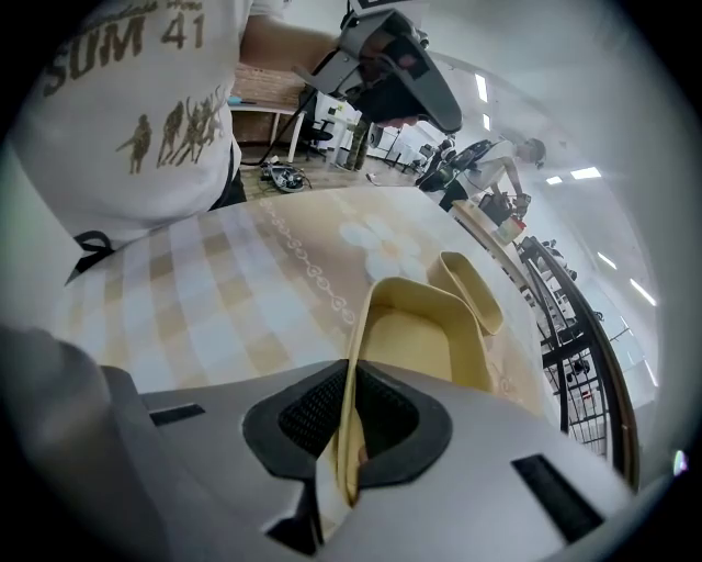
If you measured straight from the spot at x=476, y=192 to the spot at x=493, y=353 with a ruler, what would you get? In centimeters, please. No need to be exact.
About 171 centimeters
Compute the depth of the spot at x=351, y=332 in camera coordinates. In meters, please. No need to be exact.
About 0.18 meters
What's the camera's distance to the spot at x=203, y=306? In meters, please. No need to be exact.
About 0.13 meters
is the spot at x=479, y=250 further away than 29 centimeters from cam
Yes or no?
Yes
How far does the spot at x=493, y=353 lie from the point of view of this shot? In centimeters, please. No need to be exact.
About 25 centimeters
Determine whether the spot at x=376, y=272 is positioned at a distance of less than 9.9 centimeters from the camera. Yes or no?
No
